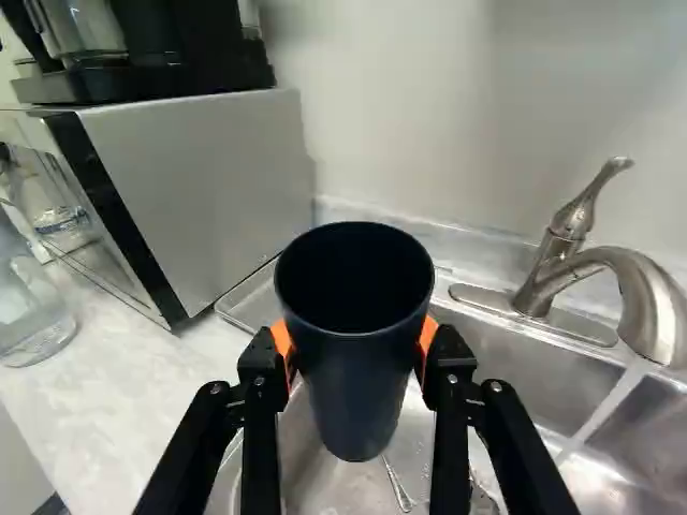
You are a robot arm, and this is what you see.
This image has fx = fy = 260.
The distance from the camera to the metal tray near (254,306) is 46.7 centimetres.
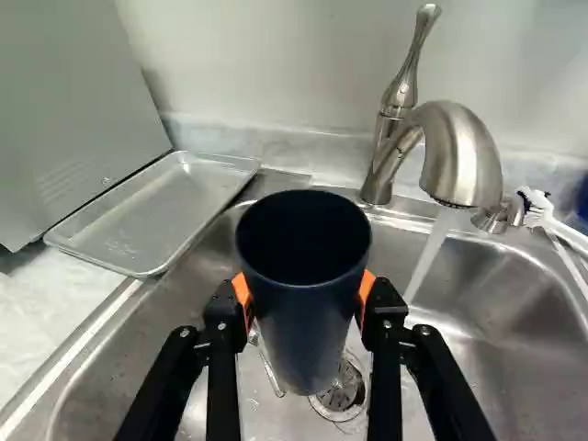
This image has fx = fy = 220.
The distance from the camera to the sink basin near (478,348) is 40.1 centimetres.
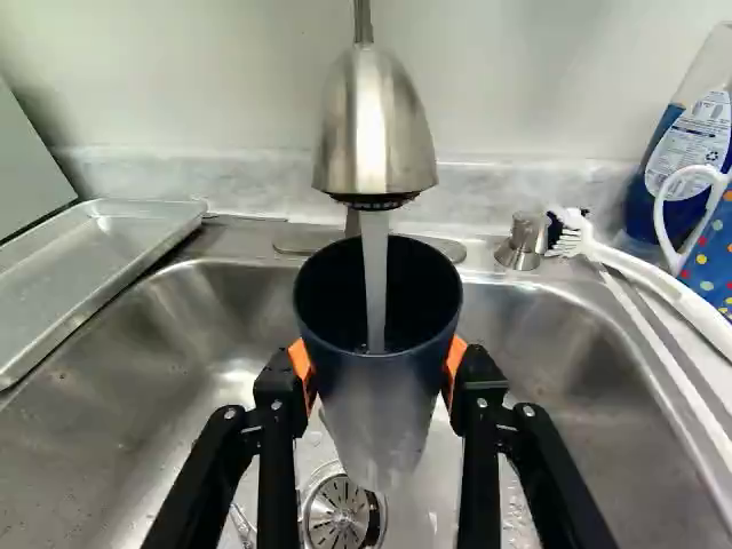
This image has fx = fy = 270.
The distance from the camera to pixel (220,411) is 12.1 centimetres.
